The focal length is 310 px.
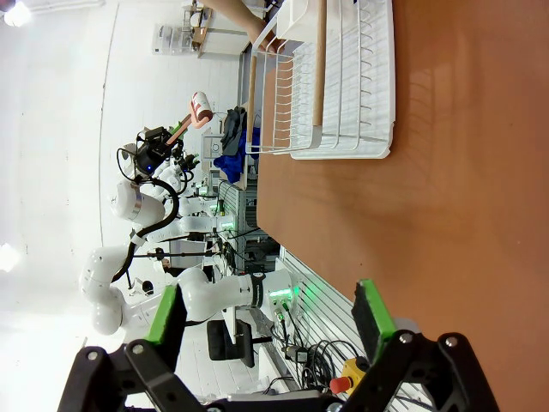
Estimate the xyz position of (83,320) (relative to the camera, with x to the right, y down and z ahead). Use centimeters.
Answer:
(-235.8, 133.5, 315.7)

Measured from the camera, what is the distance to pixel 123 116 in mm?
3463

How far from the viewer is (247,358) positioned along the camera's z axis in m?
2.587

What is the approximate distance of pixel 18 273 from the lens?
10.474 feet

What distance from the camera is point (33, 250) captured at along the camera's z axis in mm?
3261

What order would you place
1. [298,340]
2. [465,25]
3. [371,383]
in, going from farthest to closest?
[298,340] > [465,25] > [371,383]

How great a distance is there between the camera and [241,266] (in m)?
2.146

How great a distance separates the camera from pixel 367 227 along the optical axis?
1.854 feet

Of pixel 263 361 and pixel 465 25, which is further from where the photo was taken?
pixel 263 361

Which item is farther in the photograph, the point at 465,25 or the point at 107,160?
the point at 107,160

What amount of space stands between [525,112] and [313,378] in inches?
36.07

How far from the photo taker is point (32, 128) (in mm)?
3023

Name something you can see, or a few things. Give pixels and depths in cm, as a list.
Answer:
- table [446, 172]: 37.7 cm

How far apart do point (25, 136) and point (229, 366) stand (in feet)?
12.314

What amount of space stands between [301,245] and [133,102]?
352.8 cm

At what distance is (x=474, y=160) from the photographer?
12.88 inches

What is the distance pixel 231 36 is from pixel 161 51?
0.924 metres

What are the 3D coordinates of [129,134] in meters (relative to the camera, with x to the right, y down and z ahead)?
(-1.825, -0.977, 3.537)
